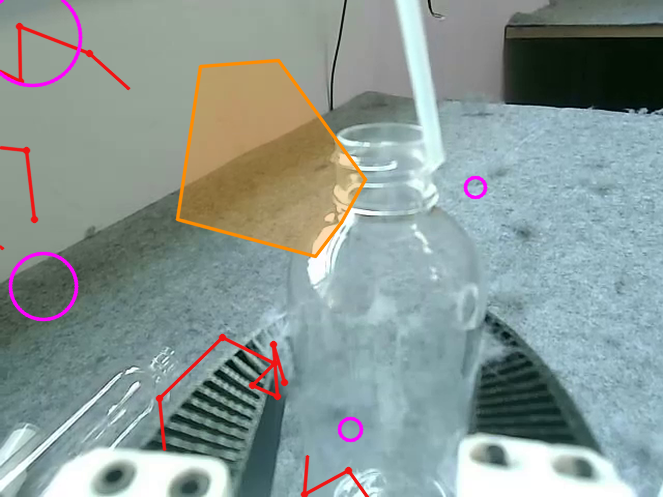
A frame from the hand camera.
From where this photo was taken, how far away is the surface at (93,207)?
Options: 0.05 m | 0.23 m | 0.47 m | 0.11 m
0.47 m
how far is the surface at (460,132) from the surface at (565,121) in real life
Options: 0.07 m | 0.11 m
0.11 m
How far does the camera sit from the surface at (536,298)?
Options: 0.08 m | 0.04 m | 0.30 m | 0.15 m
0.30 m
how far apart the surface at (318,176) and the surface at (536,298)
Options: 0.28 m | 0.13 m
0.28 m
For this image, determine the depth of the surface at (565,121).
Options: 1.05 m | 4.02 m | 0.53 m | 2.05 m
0.53 m
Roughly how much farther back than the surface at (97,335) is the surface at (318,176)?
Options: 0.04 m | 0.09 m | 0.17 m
0.17 m
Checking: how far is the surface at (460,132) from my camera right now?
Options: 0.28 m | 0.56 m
0.56 m
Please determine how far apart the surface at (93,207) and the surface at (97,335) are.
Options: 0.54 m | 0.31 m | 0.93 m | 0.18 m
0.18 m
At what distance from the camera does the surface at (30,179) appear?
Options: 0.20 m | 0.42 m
0.42 m
